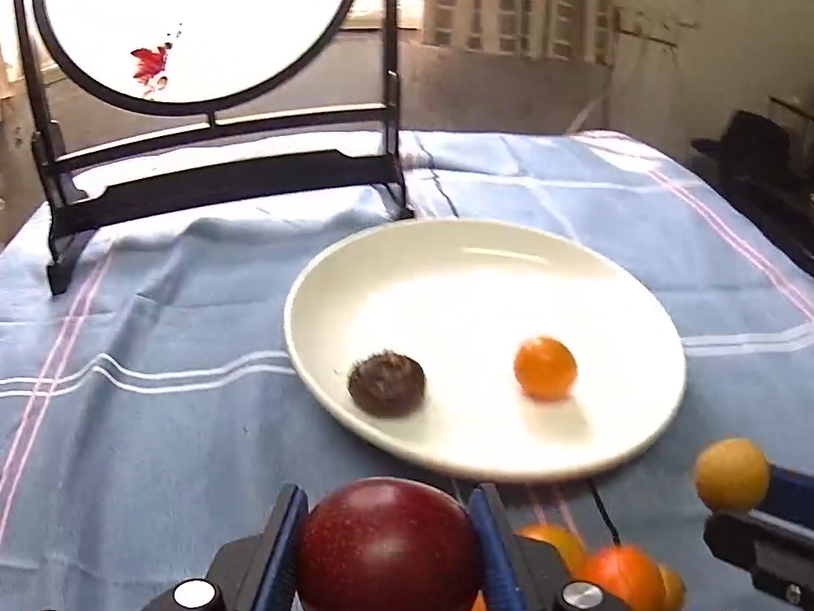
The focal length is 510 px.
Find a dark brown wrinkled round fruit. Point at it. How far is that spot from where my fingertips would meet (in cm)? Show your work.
Where the fingertips would meet: pixel (386, 506), depth ≈ 13.1 cm
Dark brown wrinkled round fruit: pixel (386, 384), depth ≈ 26.9 cm
Forward = object depth − fingertip depth = 26.9 − 13.1 = 13.8 cm
Right of the fingertips ≈ 0.0 cm
Down from the fingertips ≈ -2.9 cm
Total distance = √(forward² + right² + down²) = √(13.8² + 0.0² + (-2.9)²) = 14.1 cm
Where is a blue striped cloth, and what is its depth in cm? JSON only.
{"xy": [71, 451], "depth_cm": 24.6}
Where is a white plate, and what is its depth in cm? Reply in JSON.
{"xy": [451, 294], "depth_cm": 37.0}
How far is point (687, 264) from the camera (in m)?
0.428
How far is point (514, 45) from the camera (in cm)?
83.2
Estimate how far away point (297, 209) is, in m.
0.500
